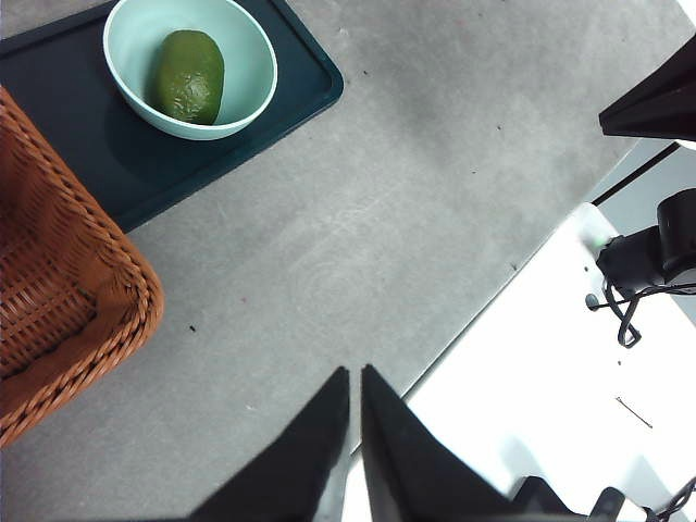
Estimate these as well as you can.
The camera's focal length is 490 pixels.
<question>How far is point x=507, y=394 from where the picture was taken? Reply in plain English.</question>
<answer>From the lens, point x=507, y=394 is about 0.46 m away.</answer>
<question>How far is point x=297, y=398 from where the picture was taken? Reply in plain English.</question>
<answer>From the lens, point x=297, y=398 is about 0.38 m away.</answer>
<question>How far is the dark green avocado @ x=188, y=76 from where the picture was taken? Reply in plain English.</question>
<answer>From the lens, the dark green avocado @ x=188, y=76 is about 0.37 m away.</answer>
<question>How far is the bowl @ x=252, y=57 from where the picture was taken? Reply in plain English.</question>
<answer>From the lens, the bowl @ x=252, y=57 is about 0.40 m away.</answer>
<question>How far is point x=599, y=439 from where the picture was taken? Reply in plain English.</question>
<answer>From the lens, point x=599, y=439 is about 0.49 m away.</answer>
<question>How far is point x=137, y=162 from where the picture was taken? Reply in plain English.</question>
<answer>From the lens, point x=137, y=162 is about 0.38 m away.</answer>
